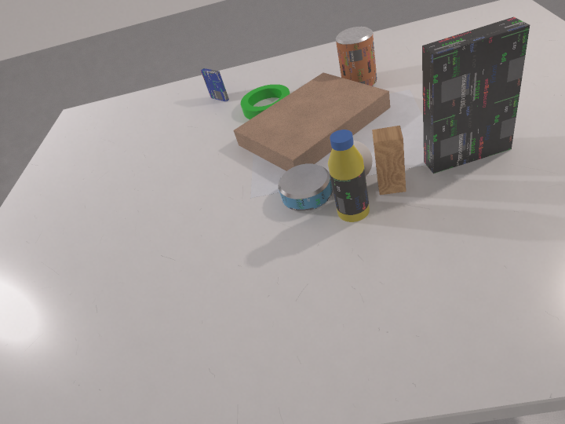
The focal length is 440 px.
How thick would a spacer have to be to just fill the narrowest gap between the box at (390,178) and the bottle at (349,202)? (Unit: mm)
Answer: 26
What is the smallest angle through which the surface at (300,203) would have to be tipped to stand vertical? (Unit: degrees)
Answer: 0
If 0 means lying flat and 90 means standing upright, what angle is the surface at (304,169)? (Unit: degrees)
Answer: 0
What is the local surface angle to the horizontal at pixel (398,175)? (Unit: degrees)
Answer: 90
